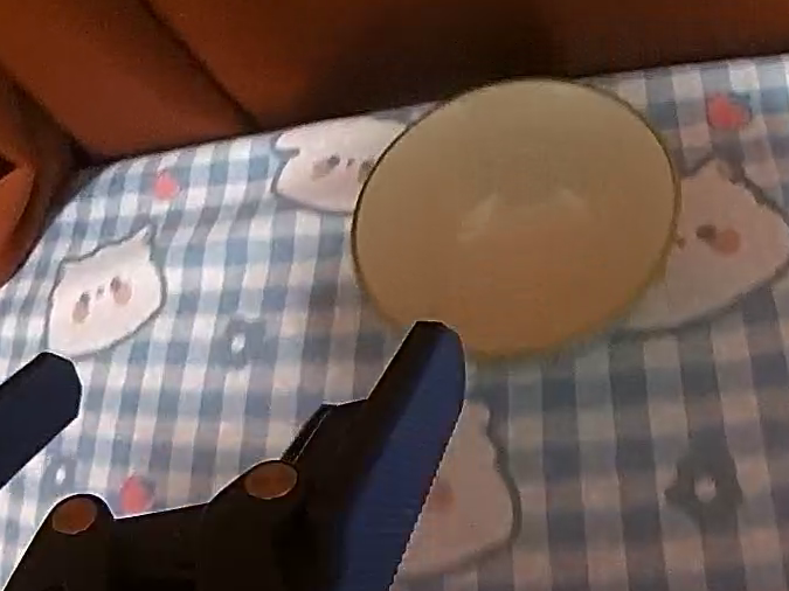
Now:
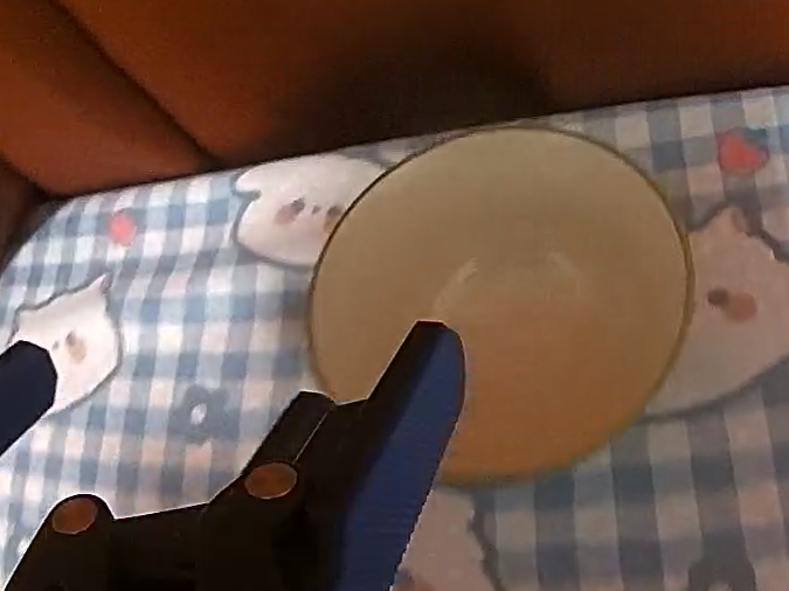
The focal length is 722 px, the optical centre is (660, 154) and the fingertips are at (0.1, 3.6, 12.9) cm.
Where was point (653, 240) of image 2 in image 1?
[649, 178]
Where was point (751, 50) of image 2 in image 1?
[735, 22]
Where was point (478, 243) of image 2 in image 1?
[498, 181]
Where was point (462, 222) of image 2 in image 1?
[483, 164]
